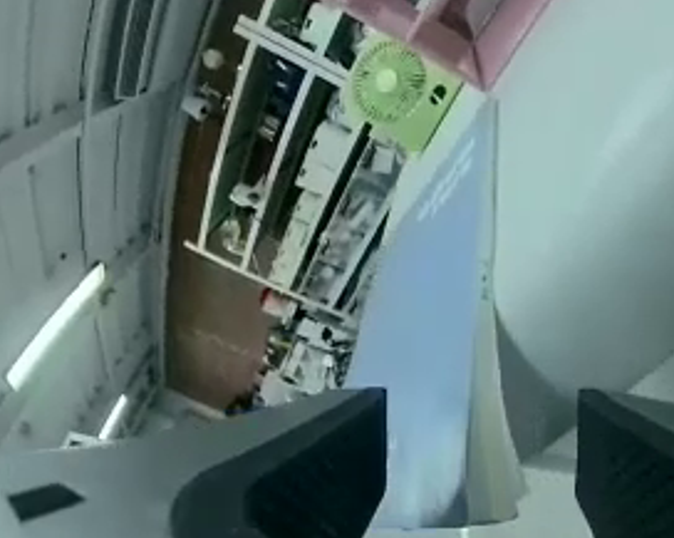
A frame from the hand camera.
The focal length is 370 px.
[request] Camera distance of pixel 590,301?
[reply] 0.11 m
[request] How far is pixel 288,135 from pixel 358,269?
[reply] 1.25 m
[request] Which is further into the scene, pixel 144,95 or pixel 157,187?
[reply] pixel 157,187
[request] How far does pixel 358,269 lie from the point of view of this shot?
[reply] 3.24 m
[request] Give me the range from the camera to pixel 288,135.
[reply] 2.57 m
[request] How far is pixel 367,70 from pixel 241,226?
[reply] 2.91 m
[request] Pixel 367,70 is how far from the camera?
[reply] 0.50 m
